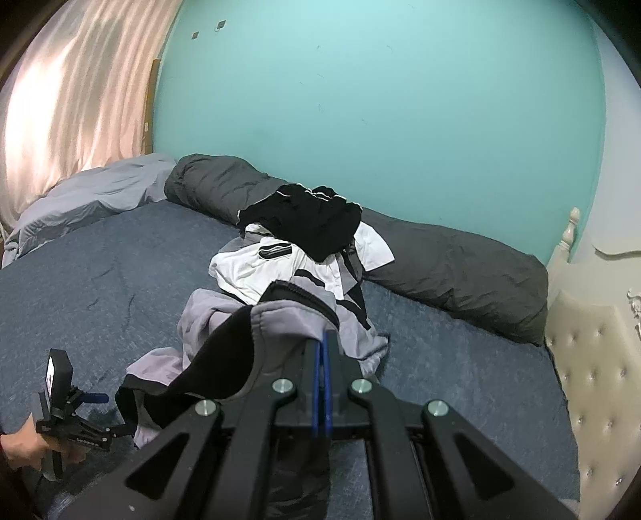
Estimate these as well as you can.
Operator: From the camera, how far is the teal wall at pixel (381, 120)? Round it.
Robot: 89 cm.
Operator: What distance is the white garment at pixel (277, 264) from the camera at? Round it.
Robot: 69 cm.
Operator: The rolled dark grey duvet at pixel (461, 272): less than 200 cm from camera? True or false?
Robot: True.
